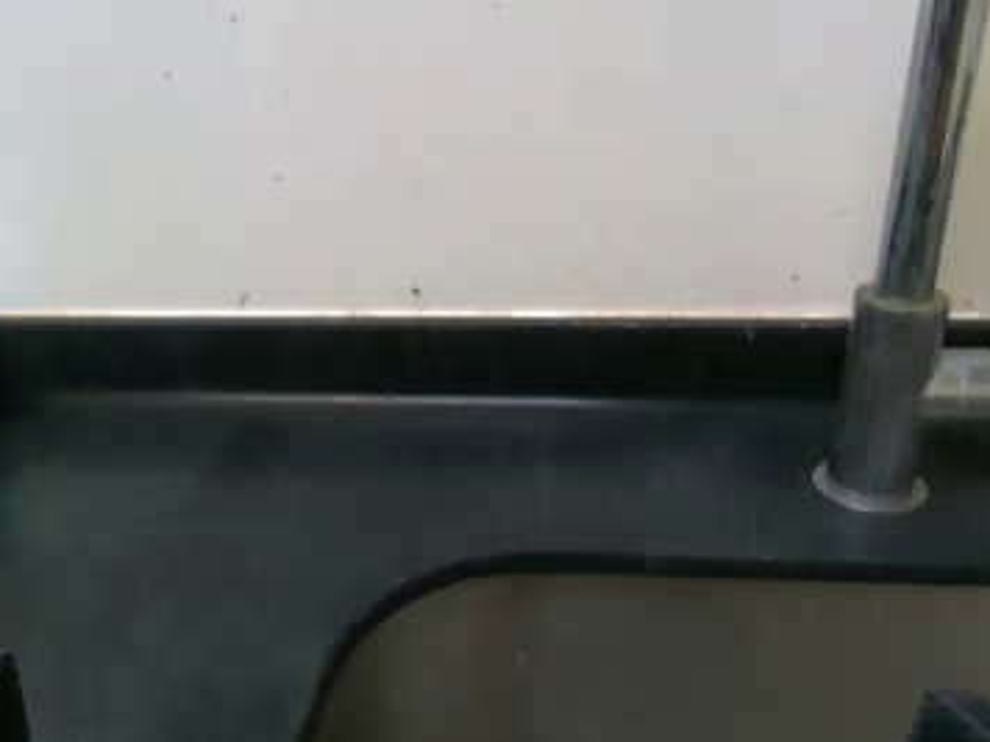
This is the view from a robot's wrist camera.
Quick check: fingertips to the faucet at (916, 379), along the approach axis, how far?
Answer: 0.27 m
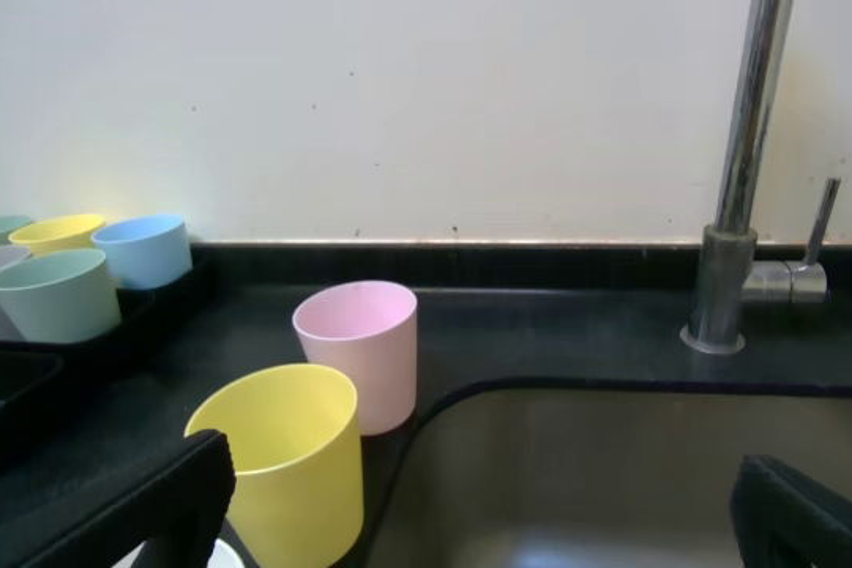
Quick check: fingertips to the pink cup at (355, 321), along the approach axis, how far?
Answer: 0.23 m
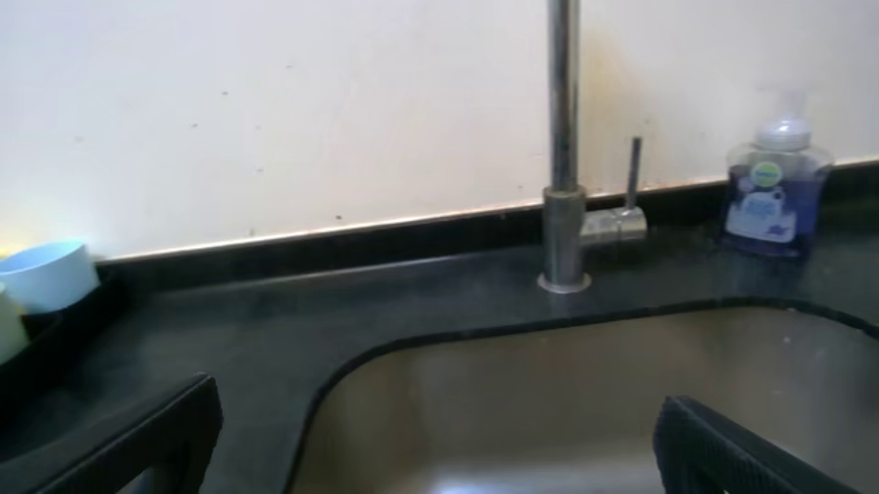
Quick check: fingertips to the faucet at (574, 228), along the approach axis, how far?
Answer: 0.29 m
